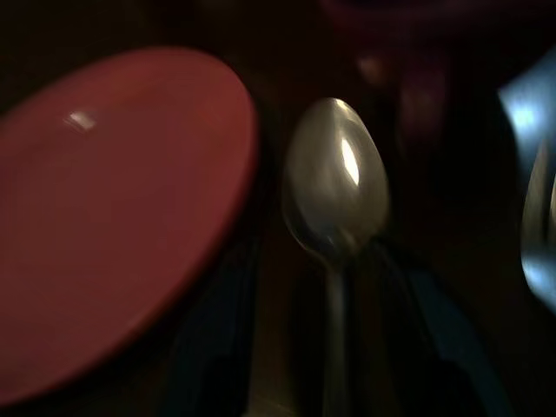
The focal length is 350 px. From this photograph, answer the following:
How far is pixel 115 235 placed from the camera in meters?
0.18

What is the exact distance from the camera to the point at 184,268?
0.14 m

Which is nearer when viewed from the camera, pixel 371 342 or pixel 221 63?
pixel 371 342

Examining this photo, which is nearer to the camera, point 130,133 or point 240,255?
point 240,255

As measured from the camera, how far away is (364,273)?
0.11 m

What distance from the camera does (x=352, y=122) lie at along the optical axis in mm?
127

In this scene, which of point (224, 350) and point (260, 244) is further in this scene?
point (260, 244)

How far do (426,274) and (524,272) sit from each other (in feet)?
0.15

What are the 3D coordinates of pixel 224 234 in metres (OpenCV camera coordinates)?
(-0.023, 0.013, 0.148)

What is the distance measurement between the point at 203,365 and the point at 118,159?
0.18m

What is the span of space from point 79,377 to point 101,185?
0.372 ft

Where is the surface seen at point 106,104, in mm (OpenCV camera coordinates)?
(-119, -68, 242)

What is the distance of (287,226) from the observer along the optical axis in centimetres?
13.3

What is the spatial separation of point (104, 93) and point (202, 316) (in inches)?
8.67

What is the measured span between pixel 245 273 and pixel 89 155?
183 millimetres

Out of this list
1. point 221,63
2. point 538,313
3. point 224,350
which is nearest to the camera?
point 224,350

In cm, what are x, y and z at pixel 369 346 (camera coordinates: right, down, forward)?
(2.6, 4.1, 10.0)

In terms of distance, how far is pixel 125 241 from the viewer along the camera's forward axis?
0.566 ft

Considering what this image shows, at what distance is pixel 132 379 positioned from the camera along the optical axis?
124 millimetres

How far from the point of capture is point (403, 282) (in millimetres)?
82

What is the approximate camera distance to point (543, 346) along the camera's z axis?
95 mm

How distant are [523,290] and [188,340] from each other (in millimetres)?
96

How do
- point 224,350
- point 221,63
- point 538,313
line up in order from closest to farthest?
point 224,350
point 538,313
point 221,63
